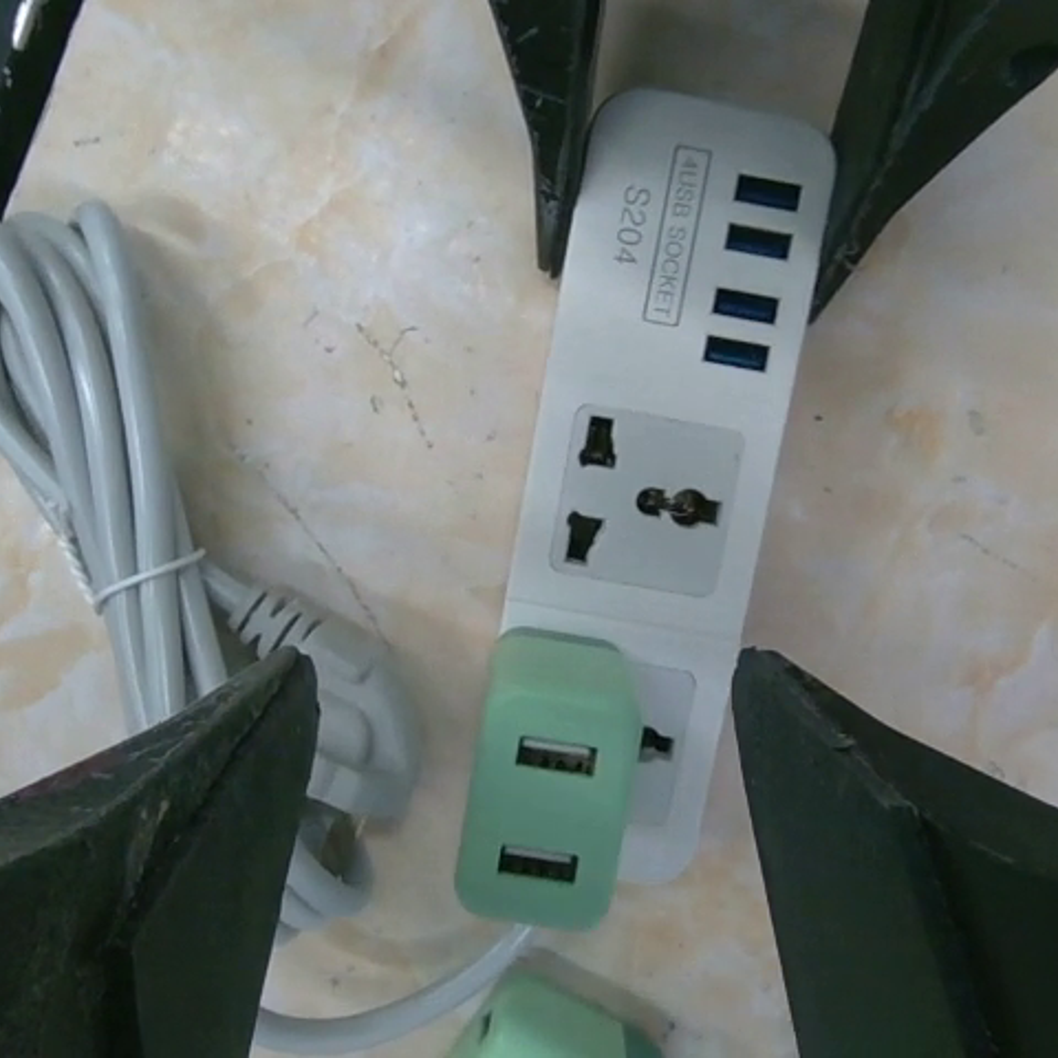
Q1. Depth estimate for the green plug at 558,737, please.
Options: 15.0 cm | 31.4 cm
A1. 15.0 cm

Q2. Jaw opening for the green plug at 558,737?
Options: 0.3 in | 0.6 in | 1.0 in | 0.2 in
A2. 1.0 in

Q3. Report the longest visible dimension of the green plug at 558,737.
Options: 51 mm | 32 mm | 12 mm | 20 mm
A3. 51 mm

